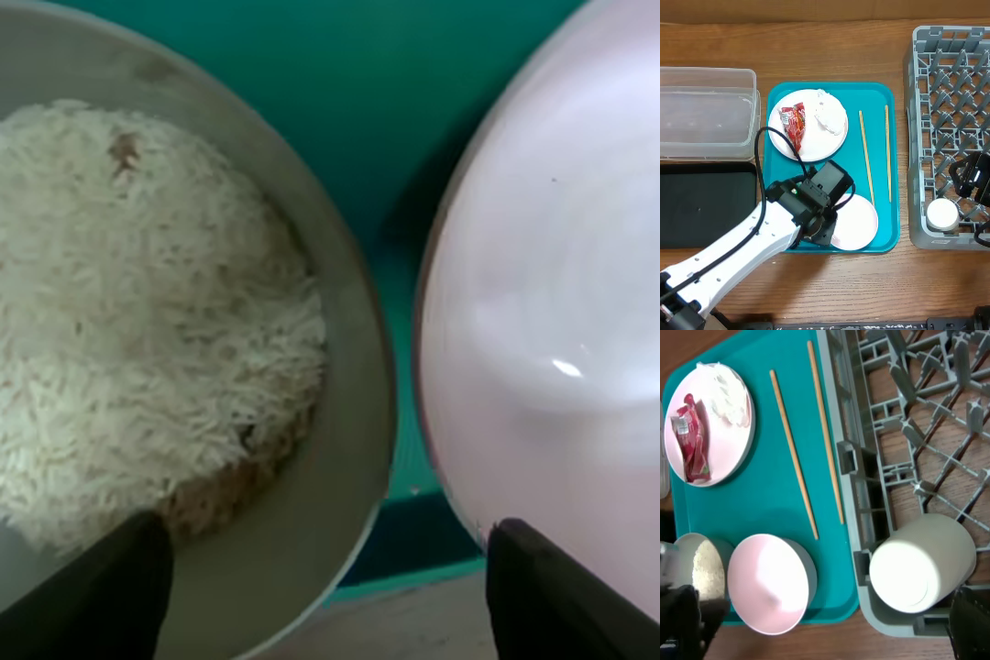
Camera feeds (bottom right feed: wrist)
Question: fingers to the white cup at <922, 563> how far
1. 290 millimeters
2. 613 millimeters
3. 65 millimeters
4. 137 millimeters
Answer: 4.

